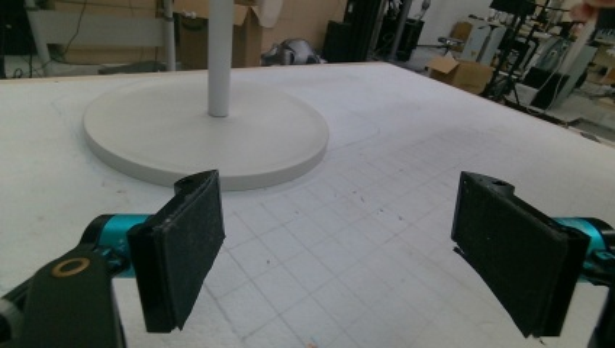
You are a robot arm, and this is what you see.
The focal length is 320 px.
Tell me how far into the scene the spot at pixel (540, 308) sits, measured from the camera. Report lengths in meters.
Maybe 0.067 m.
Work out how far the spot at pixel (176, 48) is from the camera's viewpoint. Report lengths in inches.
It's about 89.7 in away.
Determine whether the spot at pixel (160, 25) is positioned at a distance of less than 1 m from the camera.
No
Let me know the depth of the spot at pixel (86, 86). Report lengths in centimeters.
Around 32.5 cm.
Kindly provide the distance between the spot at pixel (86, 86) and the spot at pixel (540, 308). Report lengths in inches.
Close to 15.7 in.
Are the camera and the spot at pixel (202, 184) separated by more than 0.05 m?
Yes
